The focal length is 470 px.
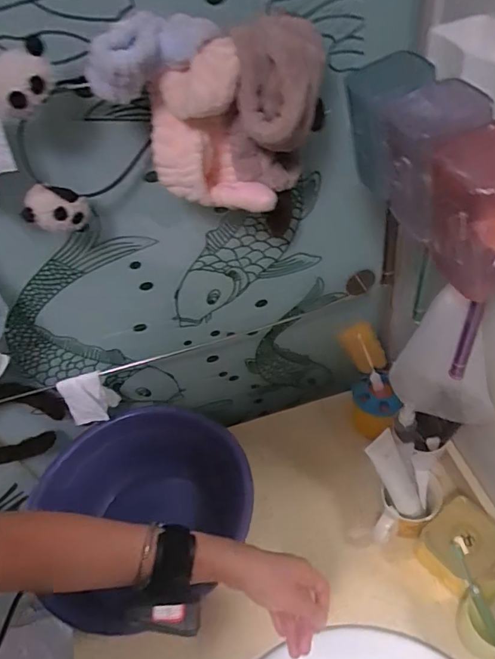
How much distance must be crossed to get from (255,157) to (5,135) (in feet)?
0.809

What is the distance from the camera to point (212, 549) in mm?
452

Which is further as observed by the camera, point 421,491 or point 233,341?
point 233,341

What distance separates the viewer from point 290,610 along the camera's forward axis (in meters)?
0.460

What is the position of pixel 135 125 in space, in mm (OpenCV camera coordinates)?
(-119, -220, 520)

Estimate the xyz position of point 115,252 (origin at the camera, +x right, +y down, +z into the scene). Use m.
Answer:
(-0.171, -0.101, 0.631)

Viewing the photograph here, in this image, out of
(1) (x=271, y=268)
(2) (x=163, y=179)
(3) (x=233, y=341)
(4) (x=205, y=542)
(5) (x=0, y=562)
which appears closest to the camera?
(5) (x=0, y=562)

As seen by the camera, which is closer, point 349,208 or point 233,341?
point 349,208

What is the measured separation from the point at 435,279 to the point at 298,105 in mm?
218

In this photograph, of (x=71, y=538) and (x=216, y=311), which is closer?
(x=71, y=538)

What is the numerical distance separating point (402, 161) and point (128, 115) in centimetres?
29.8

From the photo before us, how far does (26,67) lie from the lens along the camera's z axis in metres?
0.418

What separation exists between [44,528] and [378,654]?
460 mm

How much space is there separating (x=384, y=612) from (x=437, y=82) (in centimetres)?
63.5

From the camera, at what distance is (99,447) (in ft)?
2.574

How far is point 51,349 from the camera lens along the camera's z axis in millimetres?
714

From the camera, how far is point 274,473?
31.27 inches

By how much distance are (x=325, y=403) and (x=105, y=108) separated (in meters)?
0.563

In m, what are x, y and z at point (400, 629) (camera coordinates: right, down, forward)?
(0.206, 0.399, 0.600)

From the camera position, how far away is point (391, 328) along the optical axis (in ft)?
2.770

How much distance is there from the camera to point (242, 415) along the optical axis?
36.65 inches

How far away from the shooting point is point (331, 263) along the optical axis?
0.736 m

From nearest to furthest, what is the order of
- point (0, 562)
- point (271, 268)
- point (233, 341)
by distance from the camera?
point (0, 562) → point (271, 268) → point (233, 341)
